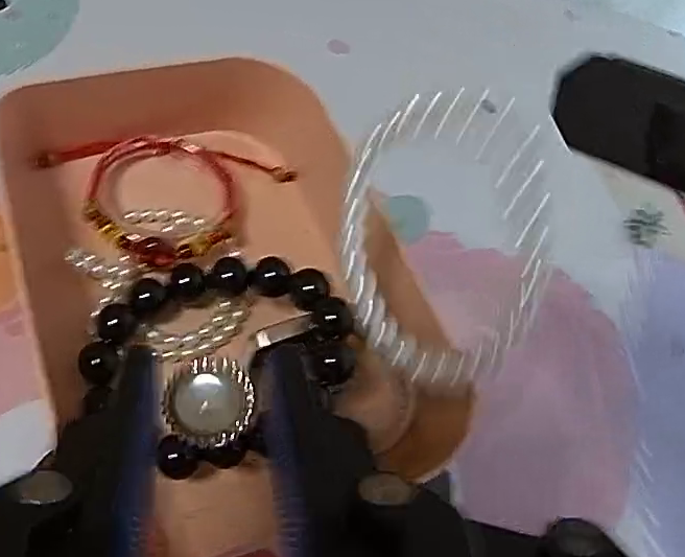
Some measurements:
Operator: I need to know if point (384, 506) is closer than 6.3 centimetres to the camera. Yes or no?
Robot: No.
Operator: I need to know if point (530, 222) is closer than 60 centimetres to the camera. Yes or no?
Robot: Yes.
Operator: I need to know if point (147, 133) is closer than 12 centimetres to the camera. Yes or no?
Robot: No.
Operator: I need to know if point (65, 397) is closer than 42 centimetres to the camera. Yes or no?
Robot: Yes.
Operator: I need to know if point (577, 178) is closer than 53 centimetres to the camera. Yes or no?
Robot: Yes.
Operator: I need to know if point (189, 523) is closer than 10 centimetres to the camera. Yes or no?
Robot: No.
